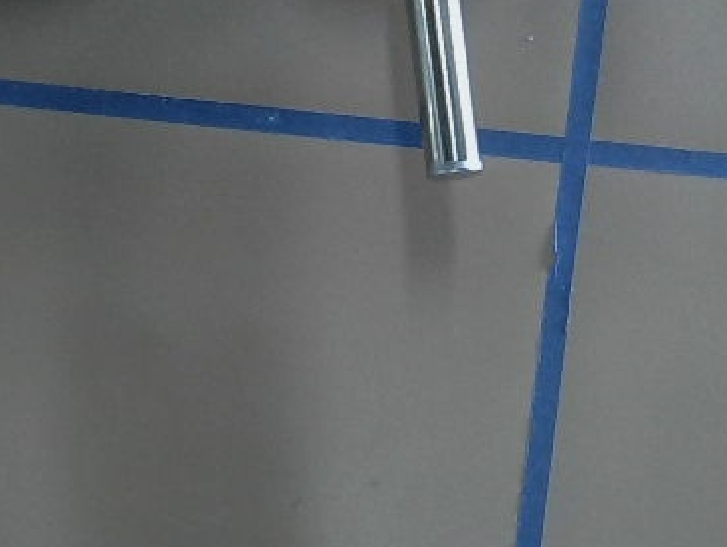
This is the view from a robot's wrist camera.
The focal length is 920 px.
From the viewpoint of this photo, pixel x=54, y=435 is 365 mm away.
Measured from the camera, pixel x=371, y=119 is 355 mm away.
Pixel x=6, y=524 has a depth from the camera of 367 mm.
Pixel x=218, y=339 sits 362 mm from the camera.
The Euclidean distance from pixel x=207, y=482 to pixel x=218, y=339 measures 57 mm.
